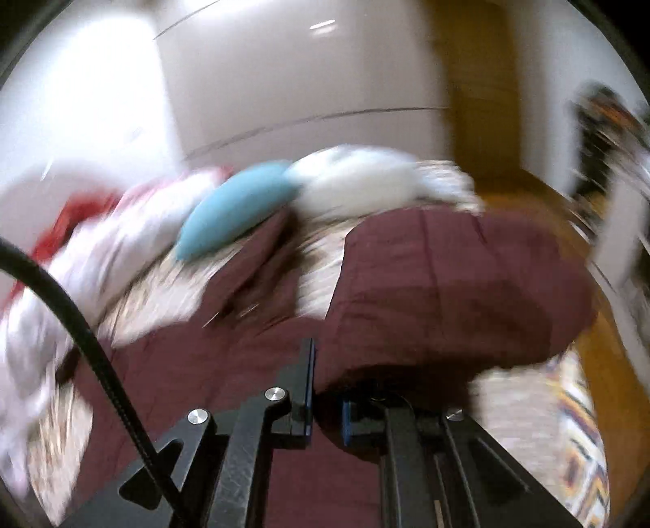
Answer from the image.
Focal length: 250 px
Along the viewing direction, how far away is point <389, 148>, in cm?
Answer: roughly 164.0 cm
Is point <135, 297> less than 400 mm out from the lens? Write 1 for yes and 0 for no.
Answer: 0
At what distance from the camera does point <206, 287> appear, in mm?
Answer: roughly 466 mm
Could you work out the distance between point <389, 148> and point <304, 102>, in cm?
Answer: roughly 72.3 cm
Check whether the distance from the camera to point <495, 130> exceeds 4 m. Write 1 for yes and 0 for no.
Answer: 0
